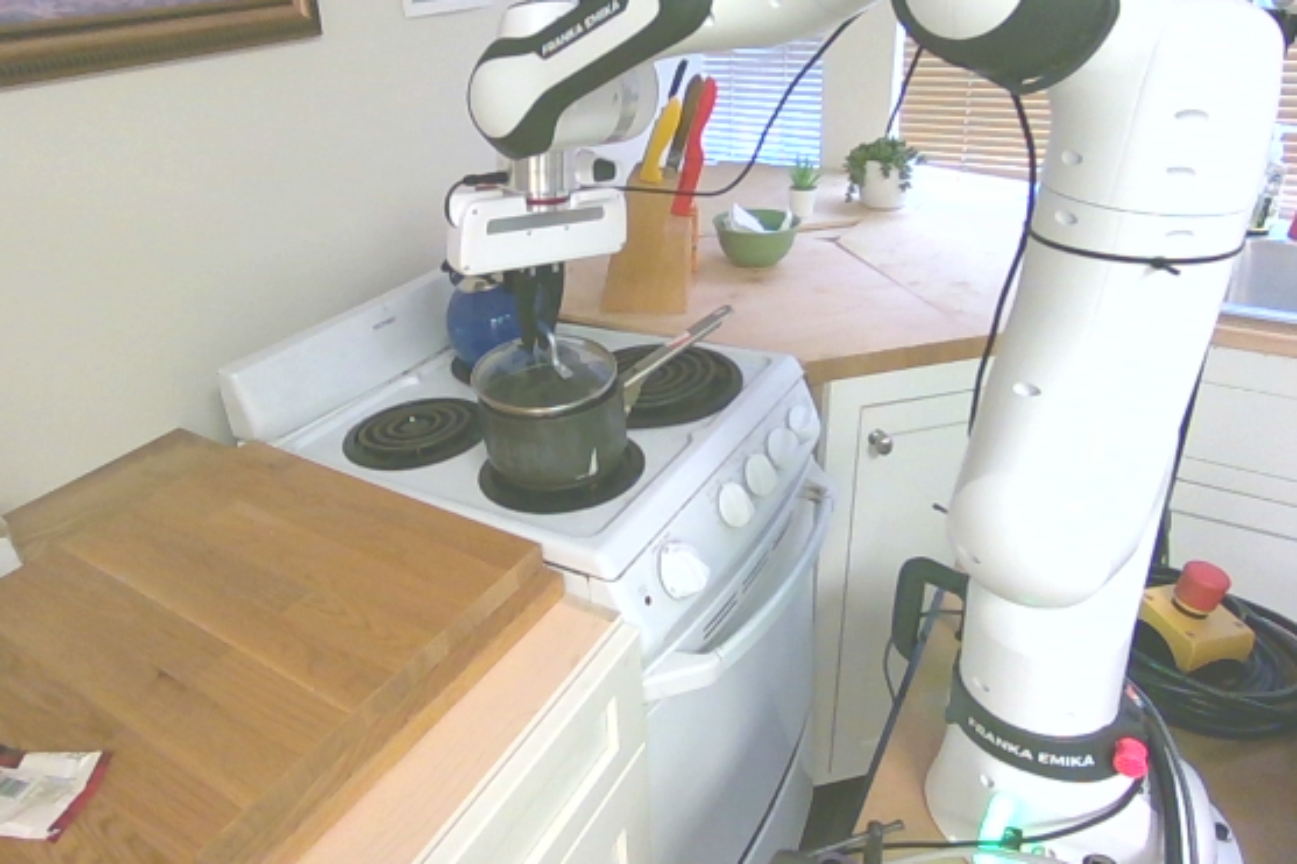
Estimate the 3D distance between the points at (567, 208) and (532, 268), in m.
0.07
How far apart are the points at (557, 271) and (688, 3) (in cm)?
37.9
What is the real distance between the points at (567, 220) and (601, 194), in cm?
4.5
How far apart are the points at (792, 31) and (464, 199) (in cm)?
36.3
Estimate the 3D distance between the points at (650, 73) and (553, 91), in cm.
13.7
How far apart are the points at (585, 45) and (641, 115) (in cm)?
14.2
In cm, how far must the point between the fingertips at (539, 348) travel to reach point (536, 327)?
3.2
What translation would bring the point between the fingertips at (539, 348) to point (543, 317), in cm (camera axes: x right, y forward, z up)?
0.5, -1.5, 3.2
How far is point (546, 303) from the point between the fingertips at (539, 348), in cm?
5.4
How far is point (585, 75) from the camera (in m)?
0.72
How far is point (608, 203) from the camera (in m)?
0.98
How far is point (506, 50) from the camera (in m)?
0.77
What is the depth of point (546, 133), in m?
0.78
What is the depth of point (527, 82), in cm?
75.1
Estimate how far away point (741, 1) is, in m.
0.65
